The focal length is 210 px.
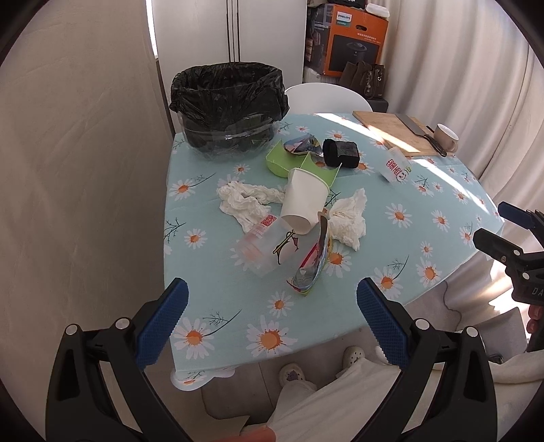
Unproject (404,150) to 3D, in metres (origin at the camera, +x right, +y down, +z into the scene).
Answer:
(0.390, -0.207, 0.498)

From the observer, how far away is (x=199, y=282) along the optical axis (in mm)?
292

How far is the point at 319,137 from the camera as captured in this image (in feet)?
1.733

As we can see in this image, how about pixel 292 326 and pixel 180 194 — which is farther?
pixel 180 194

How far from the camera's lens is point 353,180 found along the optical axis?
0.428 m

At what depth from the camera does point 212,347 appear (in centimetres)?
23.7

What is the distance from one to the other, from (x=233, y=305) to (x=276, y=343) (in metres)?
0.080

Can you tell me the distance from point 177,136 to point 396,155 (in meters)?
0.585

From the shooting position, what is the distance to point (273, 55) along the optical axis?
1.107 meters

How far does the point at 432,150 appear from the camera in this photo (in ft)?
1.720

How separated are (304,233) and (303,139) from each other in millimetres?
251

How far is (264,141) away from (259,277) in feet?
0.961

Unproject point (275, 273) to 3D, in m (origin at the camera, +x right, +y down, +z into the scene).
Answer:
(0.006, 0.079, 0.305)

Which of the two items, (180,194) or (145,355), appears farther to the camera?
(180,194)

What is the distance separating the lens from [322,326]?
0.257 m

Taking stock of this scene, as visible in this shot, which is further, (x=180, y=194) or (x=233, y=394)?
(x=233, y=394)

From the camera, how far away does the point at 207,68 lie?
16.26 inches
